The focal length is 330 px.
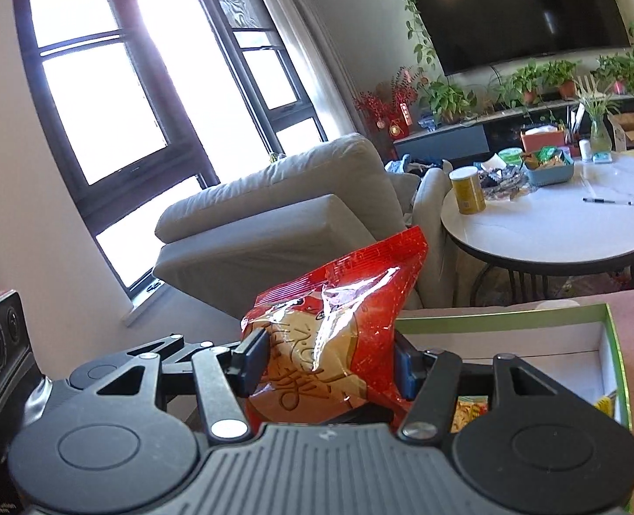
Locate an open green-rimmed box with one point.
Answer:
[613,343]

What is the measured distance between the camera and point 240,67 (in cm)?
167.1

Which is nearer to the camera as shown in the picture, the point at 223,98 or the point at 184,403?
the point at 184,403

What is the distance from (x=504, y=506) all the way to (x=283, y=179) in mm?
588

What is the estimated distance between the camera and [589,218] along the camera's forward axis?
555 millimetres

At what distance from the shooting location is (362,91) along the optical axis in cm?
231.7

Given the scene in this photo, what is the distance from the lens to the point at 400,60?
2053 millimetres

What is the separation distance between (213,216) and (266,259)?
0.575 feet

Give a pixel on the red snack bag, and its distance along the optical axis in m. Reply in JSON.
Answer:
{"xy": [335, 343], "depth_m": 0.122}

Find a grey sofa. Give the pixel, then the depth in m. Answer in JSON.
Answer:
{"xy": [278, 212], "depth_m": 0.550}

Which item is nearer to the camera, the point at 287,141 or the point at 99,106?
the point at 99,106

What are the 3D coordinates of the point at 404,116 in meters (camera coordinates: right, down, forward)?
(0.614, -1.006, 2.096)

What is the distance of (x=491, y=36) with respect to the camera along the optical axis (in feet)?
5.407

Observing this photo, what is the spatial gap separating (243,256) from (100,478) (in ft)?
1.839

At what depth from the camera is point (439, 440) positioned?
0.171 ft

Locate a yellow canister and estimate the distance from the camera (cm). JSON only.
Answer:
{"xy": [468, 190], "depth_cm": 81.3}

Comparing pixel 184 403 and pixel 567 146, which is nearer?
pixel 567 146

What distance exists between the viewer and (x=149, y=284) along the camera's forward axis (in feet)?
3.648

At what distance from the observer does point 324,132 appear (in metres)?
2.340

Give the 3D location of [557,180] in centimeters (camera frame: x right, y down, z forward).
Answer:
(70.3, -22.7, 74.1)

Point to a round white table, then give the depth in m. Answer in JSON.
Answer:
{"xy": [558, 234], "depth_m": 0.574}

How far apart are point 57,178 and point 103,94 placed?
496 mm
